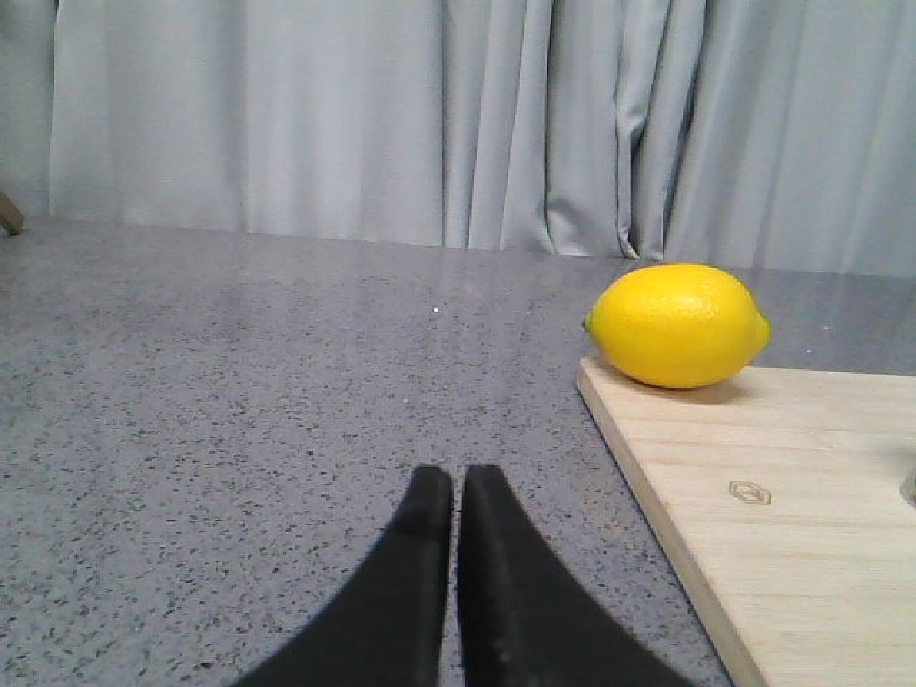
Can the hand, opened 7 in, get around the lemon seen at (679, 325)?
Yep.
